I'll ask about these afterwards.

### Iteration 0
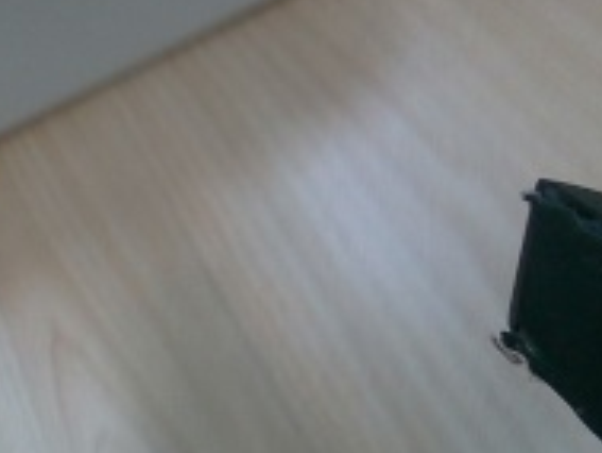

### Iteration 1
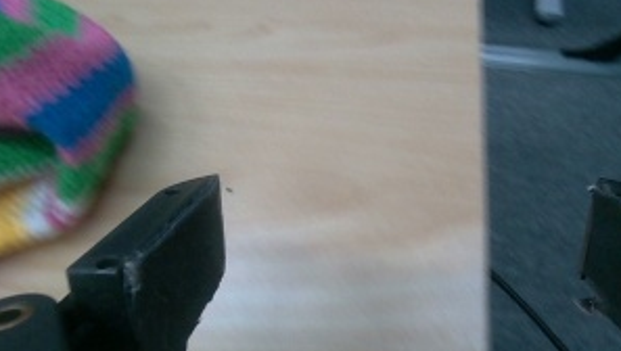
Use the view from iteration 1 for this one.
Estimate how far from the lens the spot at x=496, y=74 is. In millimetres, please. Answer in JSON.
{"answer_mm": 1077}
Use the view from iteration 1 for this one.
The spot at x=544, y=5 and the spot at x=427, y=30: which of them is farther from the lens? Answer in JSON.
{"answer": "spot at x=544, y=5"}
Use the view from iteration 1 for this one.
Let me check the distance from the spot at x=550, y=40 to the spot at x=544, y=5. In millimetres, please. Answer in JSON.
{"answer_mm": 102}
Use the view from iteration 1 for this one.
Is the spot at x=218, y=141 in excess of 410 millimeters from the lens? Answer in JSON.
{"answer": false}
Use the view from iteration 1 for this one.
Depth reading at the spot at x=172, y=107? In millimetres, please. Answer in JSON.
{"answer_mm": 214}
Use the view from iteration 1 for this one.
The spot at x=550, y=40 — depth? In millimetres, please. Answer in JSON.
{"answer_mm": 1117}
